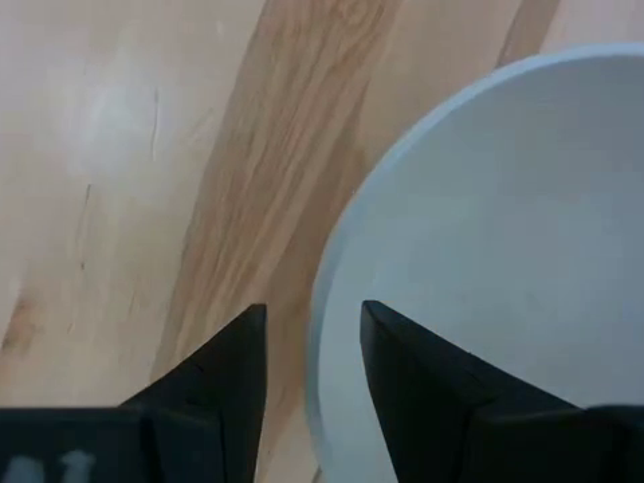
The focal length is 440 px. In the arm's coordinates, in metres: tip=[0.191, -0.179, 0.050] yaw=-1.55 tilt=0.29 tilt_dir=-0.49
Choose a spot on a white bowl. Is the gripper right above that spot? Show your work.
White bowl: pixel (517, 228)
Going straight down, the gripper lands at: (276, 279)
Error right in the picture ≈ 0.089 m
Error up in the picture ≈ 0.019 m
Picture right, in the arm's axes = (cos(yaw), sin(yaw)) = (cos(-1.55), sin(-1.55)) = (0.021, -1.000)
Picture up, in the arm's axes = (-sin(yaw), cos(yaw)) = (1.000, 0.021)
Move = error right × picture right + error up × picture up = 0.089 × (0.021, -1.000) + 0.019 × (1.000, 0.021) = (0.021, -0.089) m
New position = tip + move = (0.191, -0.179) + (0.021, -0.089) = (0.212, -0.268) m
Distance to move = √(0.021² + (-0.089)²) = 0.091 m
Lined up (within 0.02 m)? 0.091 ≥ 0.02, so no
